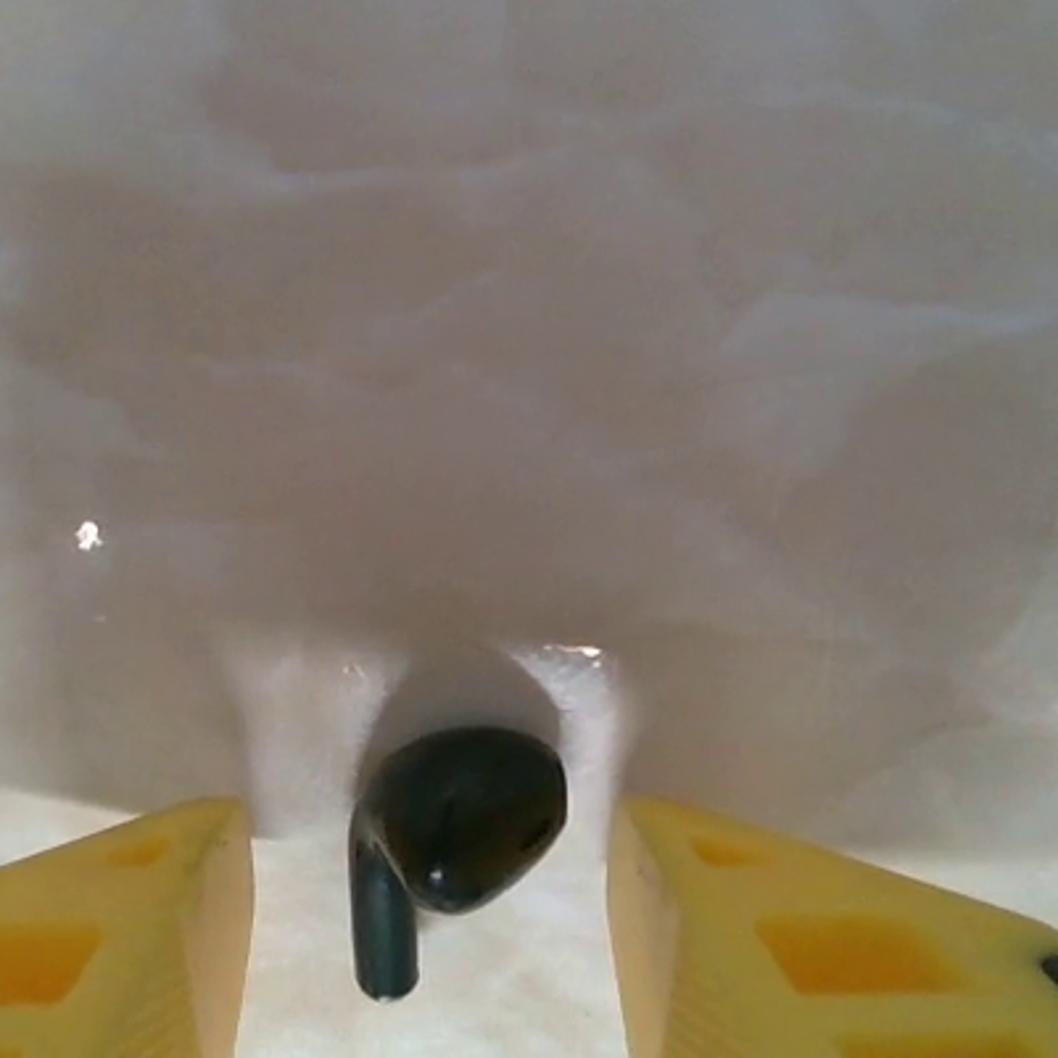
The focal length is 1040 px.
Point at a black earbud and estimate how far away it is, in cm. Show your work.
Location: (457, 816)
Endpoints: (369, 783), (489, 901)
Span in pixels = √((489 − 369)² + (901 − 783)²) = 168 px
Real span ≈ 1.4 cm
Depth = focal length × real span / span in pixels = 1040 × 1.4 / 168 = 8.7 cm
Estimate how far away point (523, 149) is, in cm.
7.1
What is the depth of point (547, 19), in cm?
6.7
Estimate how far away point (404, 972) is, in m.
0.097
